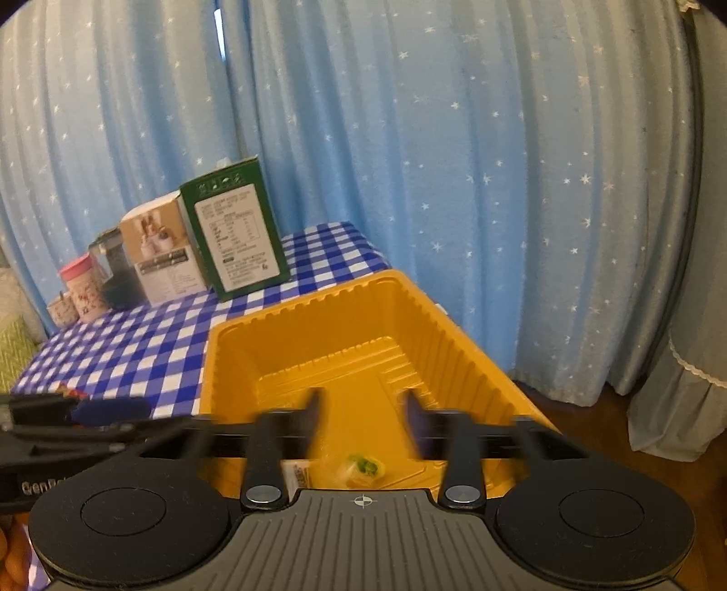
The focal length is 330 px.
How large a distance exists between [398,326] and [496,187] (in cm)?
60.4

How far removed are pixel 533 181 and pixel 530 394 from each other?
75.9cm

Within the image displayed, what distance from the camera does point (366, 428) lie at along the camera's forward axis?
10.91 inches

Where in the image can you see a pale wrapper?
(298, 475)

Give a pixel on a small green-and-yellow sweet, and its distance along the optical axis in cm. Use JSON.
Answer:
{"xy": [366, 468], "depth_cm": 23.1}

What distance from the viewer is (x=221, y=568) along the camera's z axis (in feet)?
0.117

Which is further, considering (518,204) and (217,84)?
(518,204)

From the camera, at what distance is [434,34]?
1.772 ft

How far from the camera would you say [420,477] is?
0.228 m

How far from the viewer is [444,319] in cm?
27.3

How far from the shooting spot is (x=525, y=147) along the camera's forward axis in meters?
0.702

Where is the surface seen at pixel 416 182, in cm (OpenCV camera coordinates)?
(12.7, -31.1, 75.2)

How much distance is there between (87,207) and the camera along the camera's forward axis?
2.475 feet

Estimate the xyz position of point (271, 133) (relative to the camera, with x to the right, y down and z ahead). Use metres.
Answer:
(-0.206, -0.410, 0.674)

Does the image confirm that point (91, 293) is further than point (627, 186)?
No

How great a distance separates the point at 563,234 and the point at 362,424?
0.770 meters

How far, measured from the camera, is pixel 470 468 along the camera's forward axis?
6.6cm

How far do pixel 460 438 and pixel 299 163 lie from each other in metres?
0.727

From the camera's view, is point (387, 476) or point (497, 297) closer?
point (387, 476)

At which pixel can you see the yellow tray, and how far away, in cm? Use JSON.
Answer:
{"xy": [459, 336], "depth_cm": 25.1}
